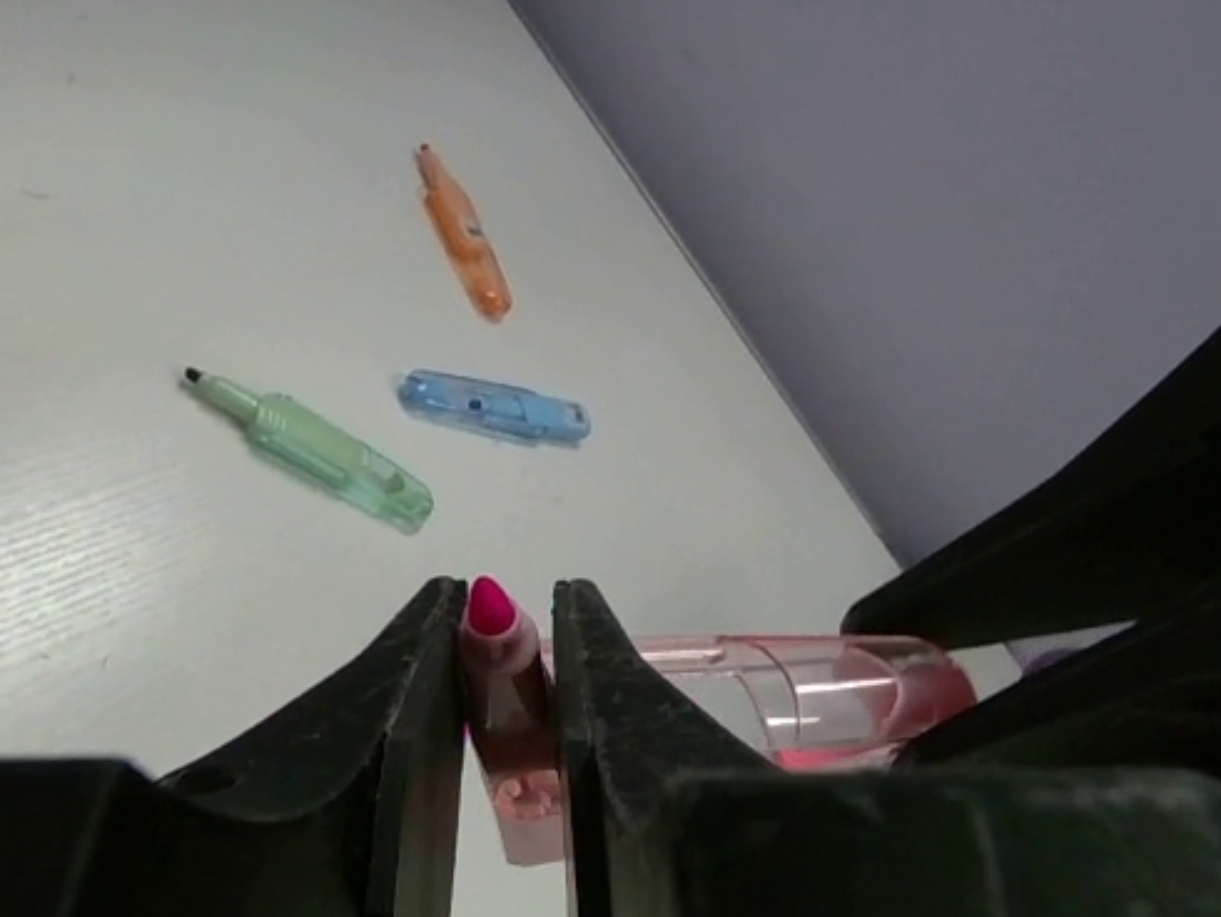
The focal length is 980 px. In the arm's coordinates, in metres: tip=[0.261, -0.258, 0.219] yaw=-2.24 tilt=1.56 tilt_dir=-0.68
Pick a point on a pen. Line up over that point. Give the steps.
Pen: at (449, 205)
Going straight down, the gripper lands at: (88, 909)
Gap right in the picture: about 0.087 m
Gap up in the picture: about 0.388 m
Picture right, in the arm's axes = (cos(yaw), sin(yaw)) = (cos(-2.24), sin(-2.24)) = (-0.620, -0.784)
Picture up, in the arm's axes = (-sin(yaw), cos(yaw)) = (0.784, -0.620)
Move = gap right * picture right + gap up * picture up = 0.087 * (-0.620, -0.784) + 0.388 * (0.784, -0.620) = (0.250, -0.309) m
New position = tip + move = (0.261, -0.258) + (0.250, -0.309) = (0.511, -0.567) m
Distance to move = sqrt(0.250^2 + (-0.309)^2) = 0.397 m
Lined up before moving (within 0.02 m)? 0.397 >= 0.02, so no
